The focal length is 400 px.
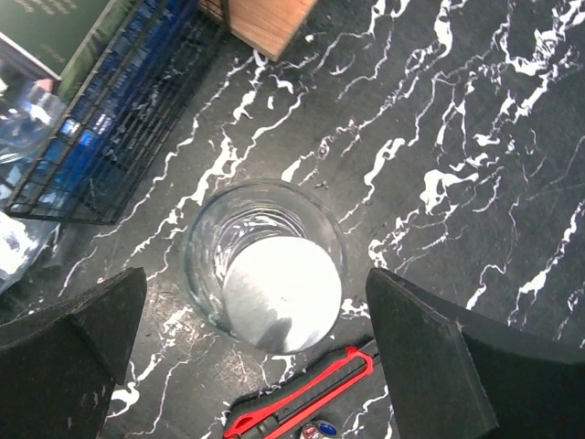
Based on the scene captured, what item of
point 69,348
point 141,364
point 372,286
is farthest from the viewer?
point 141,364

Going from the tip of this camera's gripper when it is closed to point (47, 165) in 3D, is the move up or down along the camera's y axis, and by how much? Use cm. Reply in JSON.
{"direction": "up", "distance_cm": 5.0}

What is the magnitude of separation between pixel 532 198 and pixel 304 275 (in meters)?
0.345

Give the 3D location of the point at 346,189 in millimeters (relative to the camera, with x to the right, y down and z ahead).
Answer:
(47, -26, 356)

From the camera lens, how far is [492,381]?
7.2 cm

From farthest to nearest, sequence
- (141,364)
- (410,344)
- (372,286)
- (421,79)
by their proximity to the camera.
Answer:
1. (421,79)
2. (141,364)
3. (372,286)
4. (410,344)

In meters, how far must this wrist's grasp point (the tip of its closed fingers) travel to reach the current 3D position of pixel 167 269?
0.212

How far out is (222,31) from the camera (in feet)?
1.068

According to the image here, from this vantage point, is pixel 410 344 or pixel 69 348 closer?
pixel 69 348

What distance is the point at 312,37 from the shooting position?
14.02 inches

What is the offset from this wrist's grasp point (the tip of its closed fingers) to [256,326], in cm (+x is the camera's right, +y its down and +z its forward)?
(0.4, 0.8, -4.4)

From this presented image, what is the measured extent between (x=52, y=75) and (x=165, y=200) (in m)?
0.175

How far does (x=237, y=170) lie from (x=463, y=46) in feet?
0.770

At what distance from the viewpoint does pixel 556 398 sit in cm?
5.7

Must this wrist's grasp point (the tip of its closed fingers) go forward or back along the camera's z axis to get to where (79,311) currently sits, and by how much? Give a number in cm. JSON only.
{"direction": "back", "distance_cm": 5.6}

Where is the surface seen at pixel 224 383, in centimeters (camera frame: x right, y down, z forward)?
(-6.0, 14.3, 34.0)

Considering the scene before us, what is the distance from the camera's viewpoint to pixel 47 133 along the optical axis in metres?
0.186

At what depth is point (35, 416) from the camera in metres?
0.072

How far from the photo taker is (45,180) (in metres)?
0.206

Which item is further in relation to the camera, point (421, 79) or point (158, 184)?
point (421, 79)

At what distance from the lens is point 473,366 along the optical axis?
0.078m

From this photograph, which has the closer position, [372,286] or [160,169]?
[372,286]

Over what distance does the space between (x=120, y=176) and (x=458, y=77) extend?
0.314 m

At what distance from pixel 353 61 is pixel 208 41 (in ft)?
0.423

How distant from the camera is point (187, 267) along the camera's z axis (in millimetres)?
336

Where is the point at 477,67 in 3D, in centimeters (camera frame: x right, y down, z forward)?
(16.7, -13.8, 37.3)

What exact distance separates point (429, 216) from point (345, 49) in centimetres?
16.6
